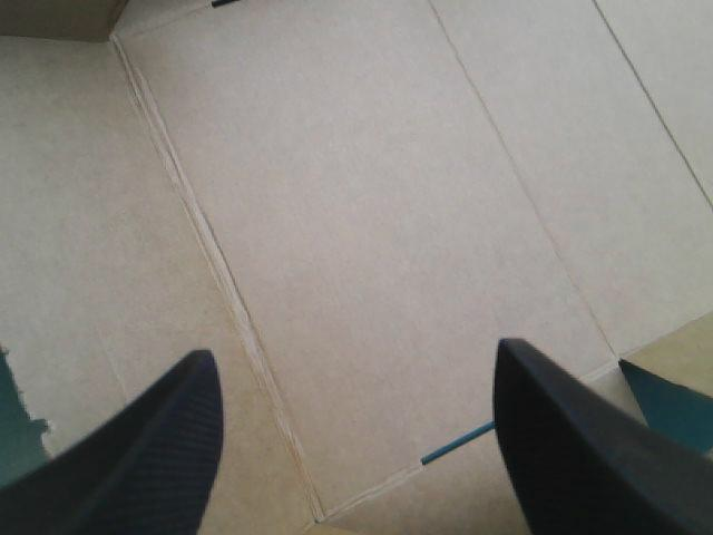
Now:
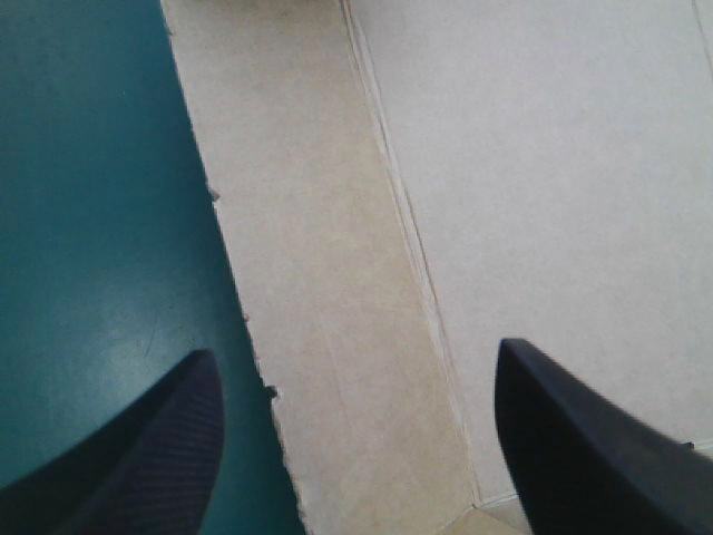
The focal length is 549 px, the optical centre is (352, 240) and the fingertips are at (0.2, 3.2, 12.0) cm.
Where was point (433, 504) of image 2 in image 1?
[264, 524]
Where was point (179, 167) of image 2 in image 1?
out of view
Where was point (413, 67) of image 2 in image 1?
[197, 101]
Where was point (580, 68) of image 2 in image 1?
[352, 85]
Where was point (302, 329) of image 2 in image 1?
[79, 357]
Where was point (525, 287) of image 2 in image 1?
[334, 287]
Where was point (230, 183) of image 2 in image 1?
out of view
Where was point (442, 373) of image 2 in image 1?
[264, 387]
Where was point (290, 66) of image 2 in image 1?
[58, 106]
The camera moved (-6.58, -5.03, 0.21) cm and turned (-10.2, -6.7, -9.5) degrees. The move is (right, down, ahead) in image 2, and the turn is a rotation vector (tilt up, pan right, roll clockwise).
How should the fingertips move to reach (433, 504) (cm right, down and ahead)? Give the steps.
Same point in image 1: (264, 524)
Lens distortion: small
With the camera's turn undone = (264, 524) rotated by (10.2, 6.7, 9.5) degrees = (298, 395)
Parallax in x = 298 − 433 = -135 px
Pixels from centre = 298 − 352 = -54 px
Depth = (focal length × move right − pixels from centre × move ahead) ÷ parallax = (549 × (-6.58) − (-54) × 0.21) ÷ (-135) = (-3612.42 − (-11.34)) ÷ (-135) = -3601.08 ÷ (-135) = 26.7 cm
Right of the camera = (x − centre x) × depth ÷ focal length = (433 − 352) × 26.7 ÷ 549 = 3.9 cm
Down from the camera = (y − centre y) × depth ÷ focal length = (504 − 240) × 26.7 ÷ 549 = 12.8 cm
From the fingertips = (right, down, depth) − fingertips = (3.9, 12.8, 26.7) − (0.2, 3.2, 12.0) = (3.7, 9.6, 14.7) cm
If I closed now, would that point be between the fingertips? no
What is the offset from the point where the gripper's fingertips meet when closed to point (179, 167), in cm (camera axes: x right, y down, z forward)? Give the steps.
Same point in image 1: out of view, so can't triangulate
Depth ≈ 29.5 cm
Right of the camera = (x − centre x) × depth ÷ focal length = (179 − 352) × 29.5 ÷ 549 = -9.3 cm
Down from the camera = (y − centre y) × depth ÷ focal length = (167 − 240) × 29.5 ÷ 549 = -3.9 cm
From the fingertips = (right, down, depth) − fingertips = (-9.3, -3.9, 29.5) − (0.2, 3.2, 12.0) = (-9.5, -7.1, 17.5) cm
If I closed now, would that point be between the fingertips? no
